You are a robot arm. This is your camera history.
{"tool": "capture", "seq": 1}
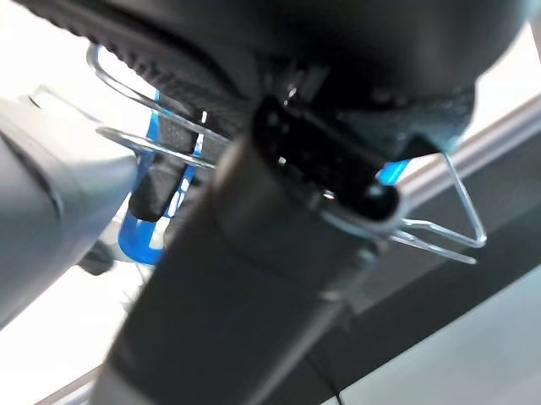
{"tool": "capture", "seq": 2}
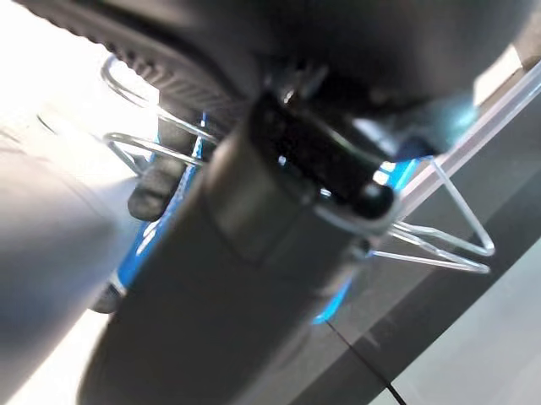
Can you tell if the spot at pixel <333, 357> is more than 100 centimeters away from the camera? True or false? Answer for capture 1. false
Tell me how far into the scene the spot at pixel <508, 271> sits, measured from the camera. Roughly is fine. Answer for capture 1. 46 centimeters
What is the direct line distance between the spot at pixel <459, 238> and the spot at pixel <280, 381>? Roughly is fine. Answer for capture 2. 43 centimeters
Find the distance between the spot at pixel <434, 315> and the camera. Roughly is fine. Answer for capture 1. 46 centimeters
